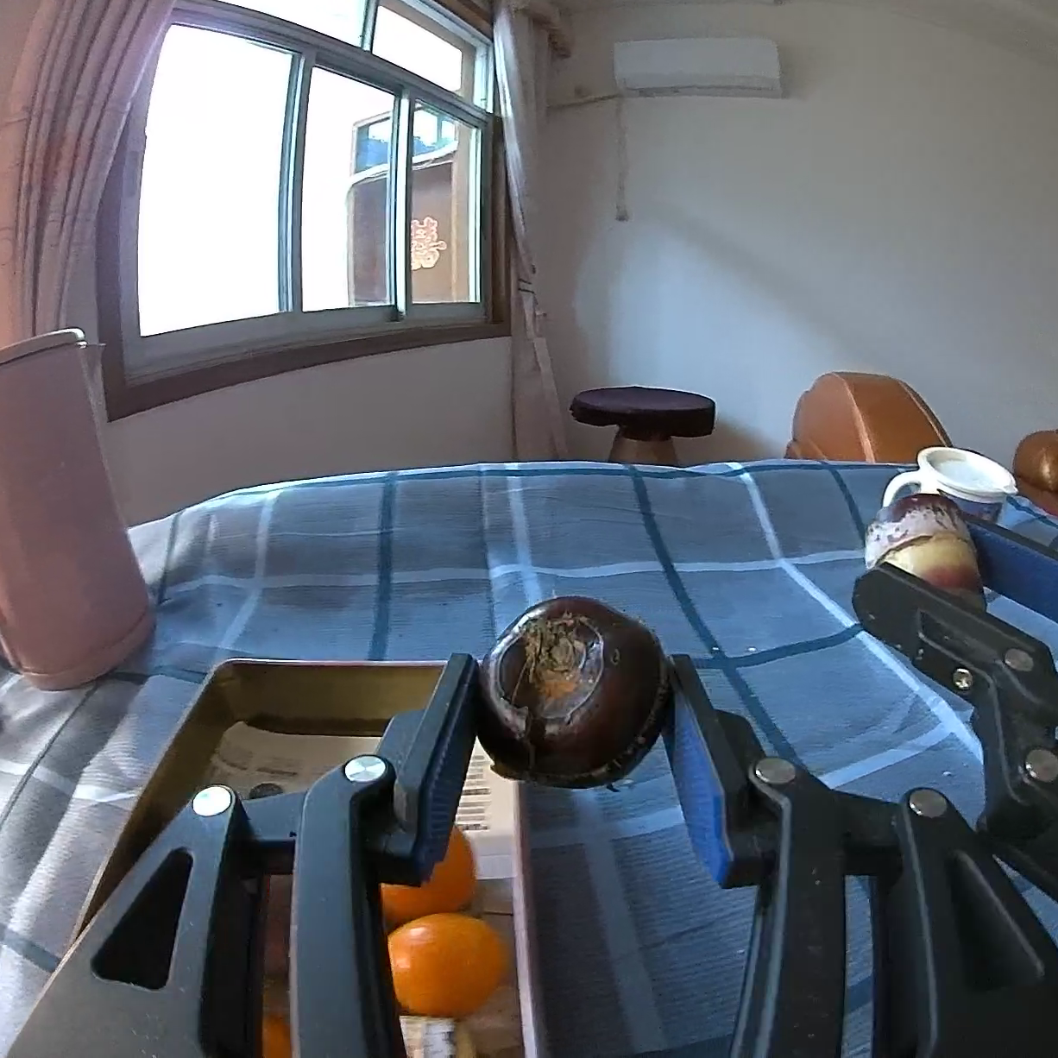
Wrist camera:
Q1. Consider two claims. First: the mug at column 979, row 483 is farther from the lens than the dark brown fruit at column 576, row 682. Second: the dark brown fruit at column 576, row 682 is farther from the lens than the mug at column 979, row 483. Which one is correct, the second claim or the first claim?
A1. The first claim

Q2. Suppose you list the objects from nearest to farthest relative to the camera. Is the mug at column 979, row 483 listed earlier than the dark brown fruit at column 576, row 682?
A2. No

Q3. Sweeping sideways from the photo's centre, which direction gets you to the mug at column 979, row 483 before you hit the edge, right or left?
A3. Right

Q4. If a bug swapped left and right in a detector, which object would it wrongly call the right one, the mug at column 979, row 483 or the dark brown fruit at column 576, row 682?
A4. The dark brown fruit

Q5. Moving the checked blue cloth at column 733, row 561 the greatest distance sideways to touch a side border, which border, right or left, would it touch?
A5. Left

